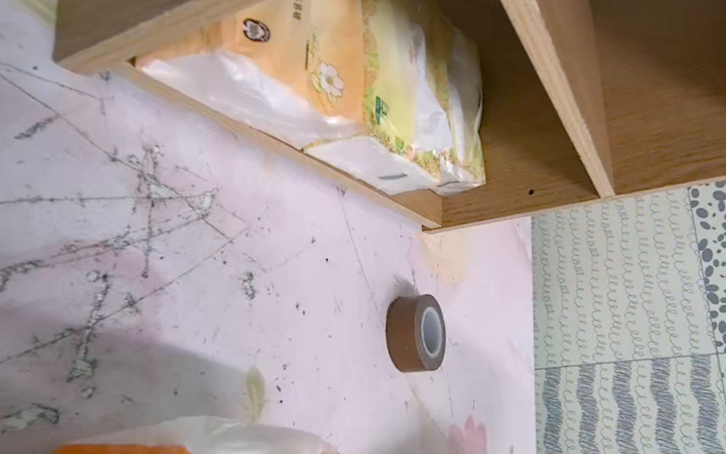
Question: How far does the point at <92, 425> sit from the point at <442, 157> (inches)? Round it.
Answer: About 10 in apart.

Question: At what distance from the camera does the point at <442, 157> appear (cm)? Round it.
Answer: Depth: 37 cm.

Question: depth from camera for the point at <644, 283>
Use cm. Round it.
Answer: 77 cm.

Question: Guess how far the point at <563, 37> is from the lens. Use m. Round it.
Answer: Its depth is about 0.23 m.

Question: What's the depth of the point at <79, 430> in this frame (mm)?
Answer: 206 mm, roughly.

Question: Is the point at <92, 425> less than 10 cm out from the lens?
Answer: No.

